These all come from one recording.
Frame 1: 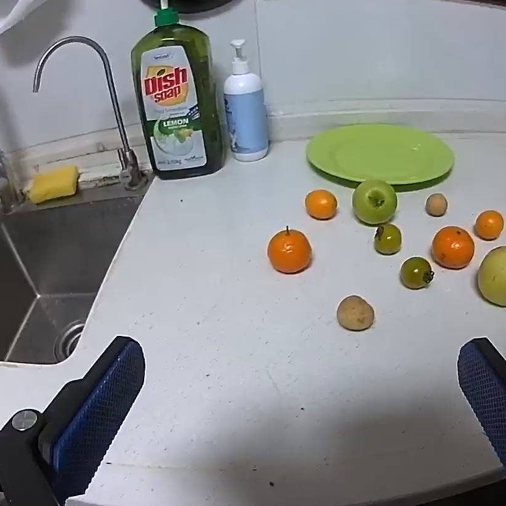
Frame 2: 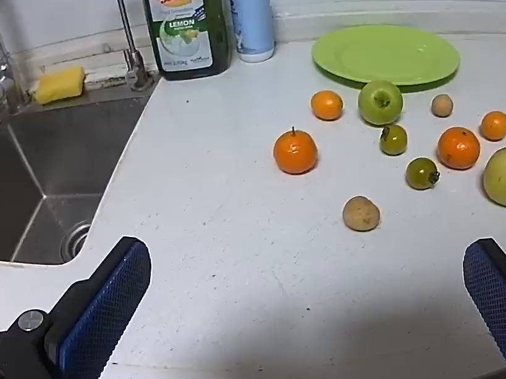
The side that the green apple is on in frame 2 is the right.
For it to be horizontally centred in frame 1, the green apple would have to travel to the left.
